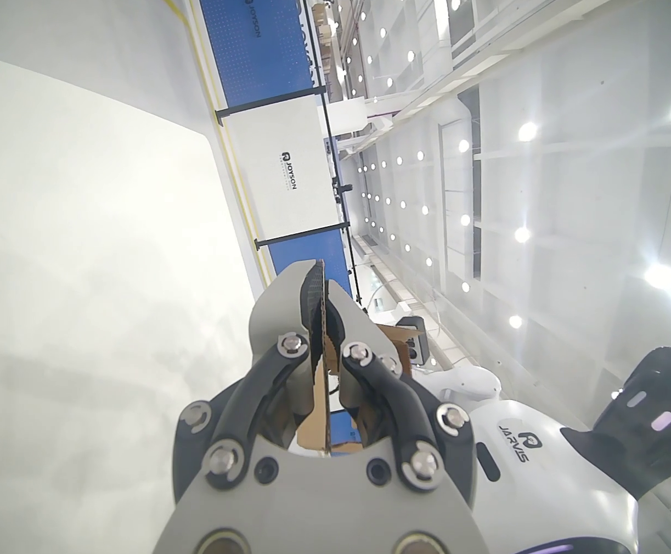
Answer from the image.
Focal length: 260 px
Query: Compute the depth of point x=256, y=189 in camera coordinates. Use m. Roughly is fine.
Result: 3.1 meters
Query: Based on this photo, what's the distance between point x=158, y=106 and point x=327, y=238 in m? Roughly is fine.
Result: 2.1 meters
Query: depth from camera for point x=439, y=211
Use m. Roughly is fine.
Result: 6.5 meters
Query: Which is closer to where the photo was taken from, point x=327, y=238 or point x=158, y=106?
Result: point x=158, y=106
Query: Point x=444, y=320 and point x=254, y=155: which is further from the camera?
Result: point x=444, y=320
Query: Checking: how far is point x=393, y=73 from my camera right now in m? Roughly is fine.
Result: 6.0 meters
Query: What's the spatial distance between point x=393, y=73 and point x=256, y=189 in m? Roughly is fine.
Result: 5.1 meters
